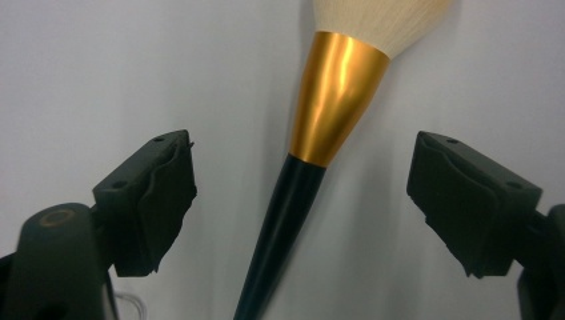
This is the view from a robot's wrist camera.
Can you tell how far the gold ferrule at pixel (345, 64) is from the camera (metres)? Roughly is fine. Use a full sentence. The distance from the camera to the gold ferrule at pixel (345, 64) is 0.10m.
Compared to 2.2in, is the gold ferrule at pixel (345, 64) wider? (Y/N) N.
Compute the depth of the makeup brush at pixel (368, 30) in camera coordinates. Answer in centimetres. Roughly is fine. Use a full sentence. From the viewpoint of this photo, the makeup brush at pixel (368, 30) is 10cm away.
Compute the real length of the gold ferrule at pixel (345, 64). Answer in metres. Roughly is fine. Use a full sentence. The maximum extent of the gold ferrule at pixel (345, 64) is roughly 0.05m.
